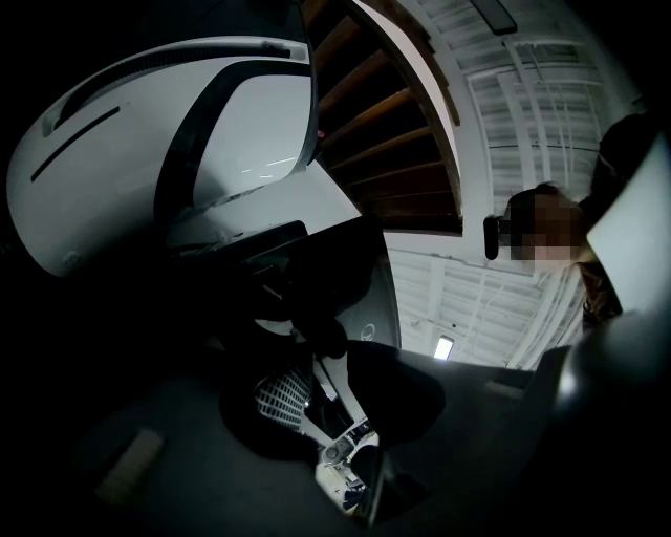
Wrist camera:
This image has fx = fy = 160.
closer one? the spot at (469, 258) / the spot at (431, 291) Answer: the spot at (469, 258)
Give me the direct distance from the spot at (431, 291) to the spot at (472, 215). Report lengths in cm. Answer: 107cm
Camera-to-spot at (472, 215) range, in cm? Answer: 108cm
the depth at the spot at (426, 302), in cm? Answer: 215cm
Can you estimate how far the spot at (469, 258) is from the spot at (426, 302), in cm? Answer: 110cm
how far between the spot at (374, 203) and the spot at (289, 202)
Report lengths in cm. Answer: 106cm
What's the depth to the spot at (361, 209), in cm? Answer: 208cm
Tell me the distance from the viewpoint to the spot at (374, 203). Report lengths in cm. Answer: 192cm
